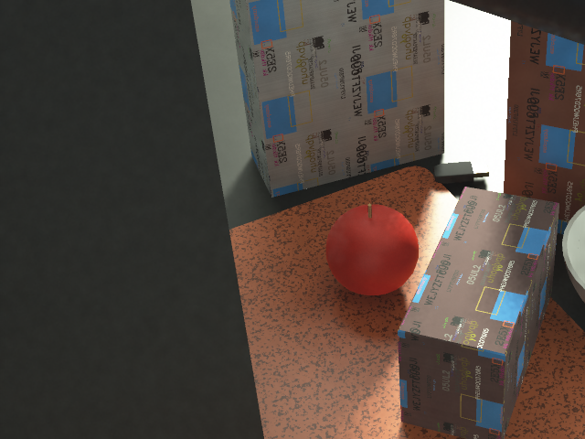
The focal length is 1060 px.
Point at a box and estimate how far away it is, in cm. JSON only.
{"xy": [477, 315], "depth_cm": 59.3}
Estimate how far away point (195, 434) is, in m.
0.593
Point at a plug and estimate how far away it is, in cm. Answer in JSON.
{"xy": [459, 172], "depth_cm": 81.0}
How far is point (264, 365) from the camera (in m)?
0.685
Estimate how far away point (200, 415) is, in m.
0.585
